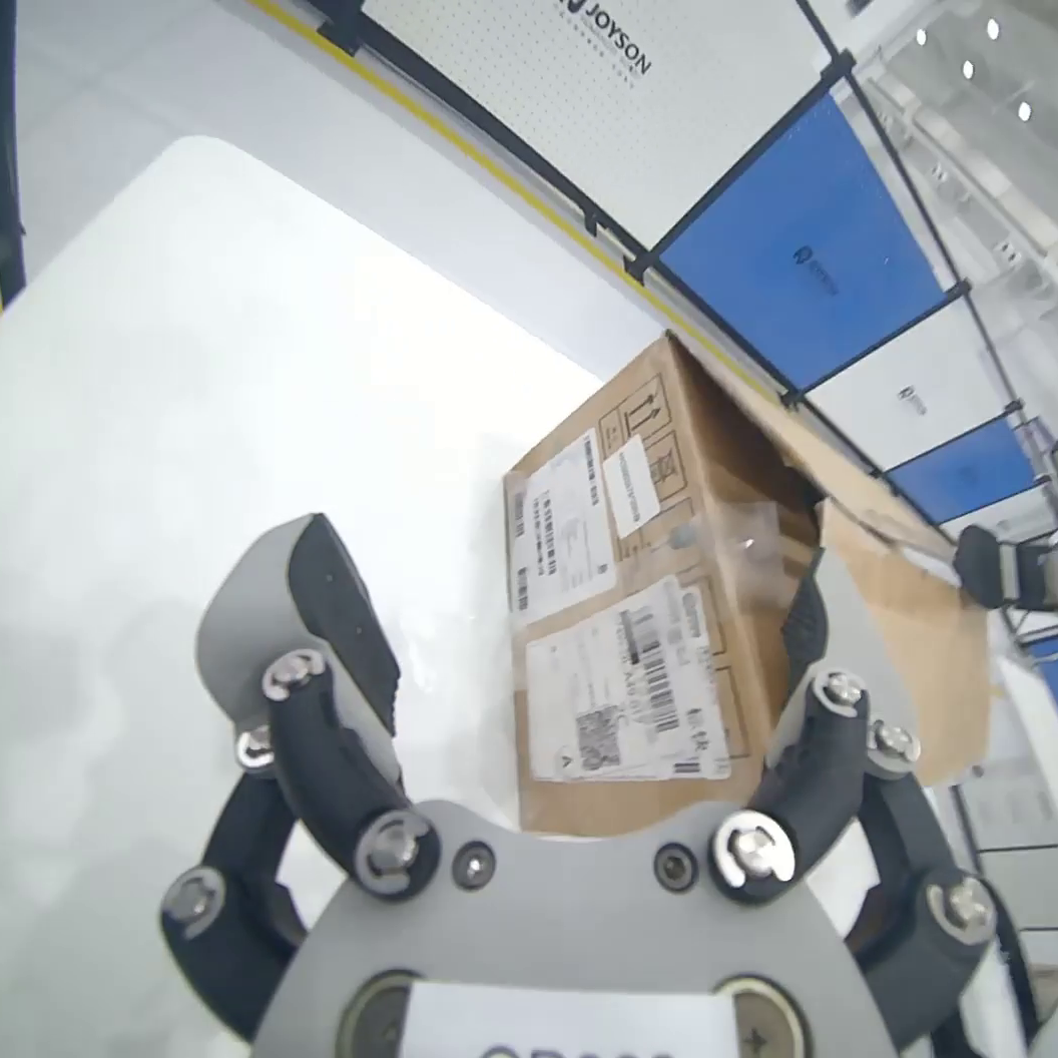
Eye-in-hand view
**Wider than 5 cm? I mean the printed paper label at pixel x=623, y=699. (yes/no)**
yes

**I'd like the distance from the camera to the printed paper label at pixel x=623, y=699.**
22.9 cm

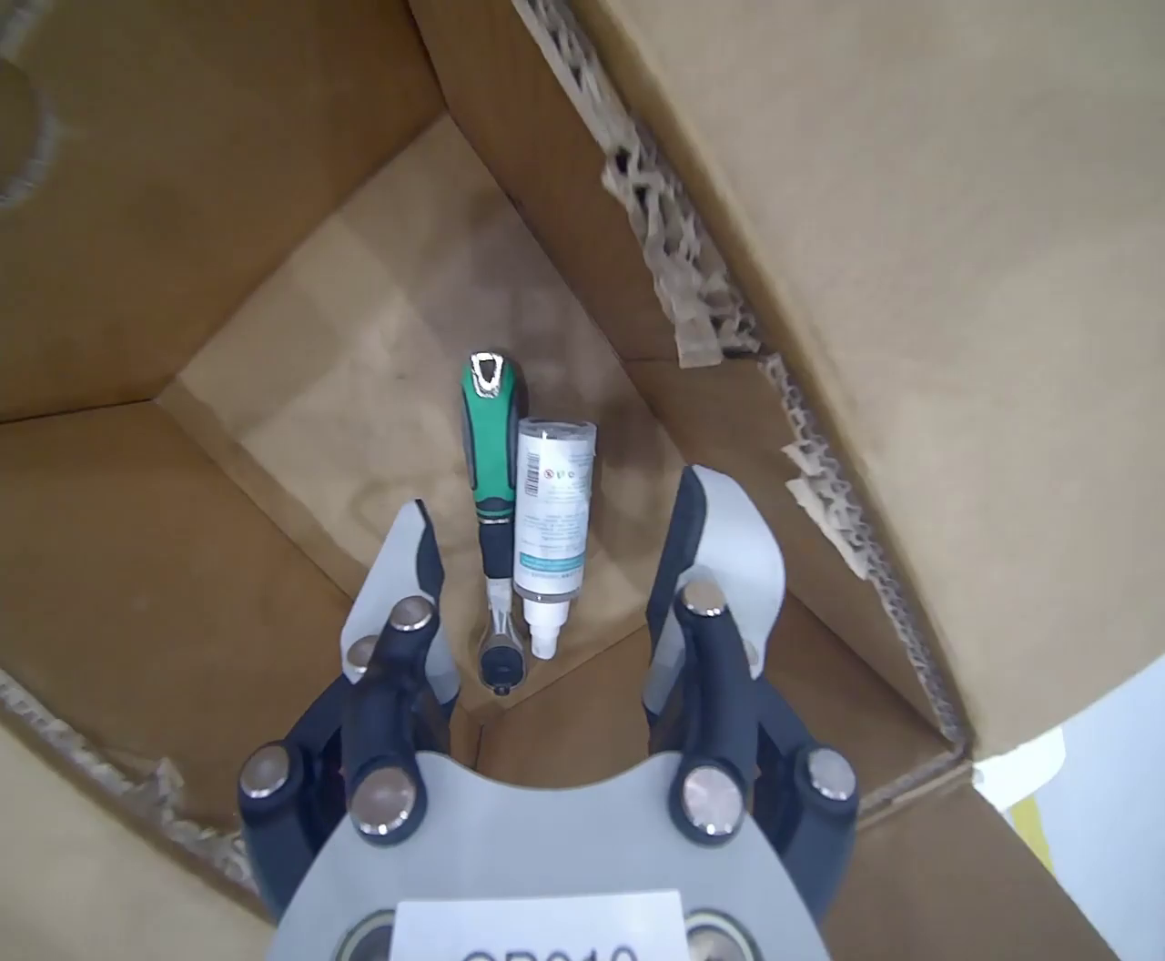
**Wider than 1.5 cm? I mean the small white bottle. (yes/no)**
yes

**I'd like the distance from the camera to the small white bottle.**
20.0 cm

